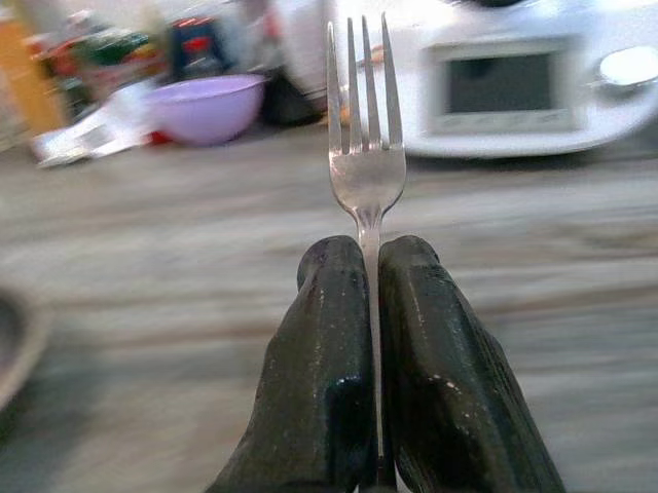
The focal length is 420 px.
farther one between the fork at (368, 178) and pixel (581, 48): pixel (581, 48)
pixel (222, 309) observed depth (centimetres): 21.6
pixel (604, 78) depth estimate (centimetres): 31.9
pixel (230, 262) distance from lens (centimetres): 25.9
